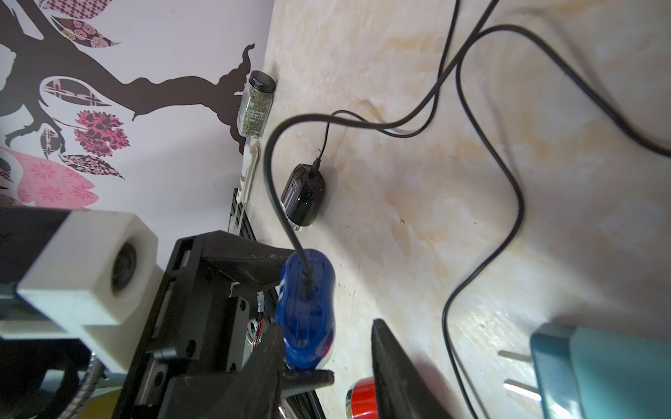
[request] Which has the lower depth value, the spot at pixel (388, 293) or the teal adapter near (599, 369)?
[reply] The teal adapter near (599, 369).
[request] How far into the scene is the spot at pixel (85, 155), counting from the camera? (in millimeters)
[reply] 463 mm.
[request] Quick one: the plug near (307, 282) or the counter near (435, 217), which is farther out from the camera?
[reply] The counter.
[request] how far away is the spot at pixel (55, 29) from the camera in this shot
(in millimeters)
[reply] 373 mm.
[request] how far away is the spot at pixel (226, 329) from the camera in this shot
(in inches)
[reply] 6.7 in.
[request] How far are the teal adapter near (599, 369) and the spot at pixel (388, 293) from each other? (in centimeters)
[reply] 12.1 cm.
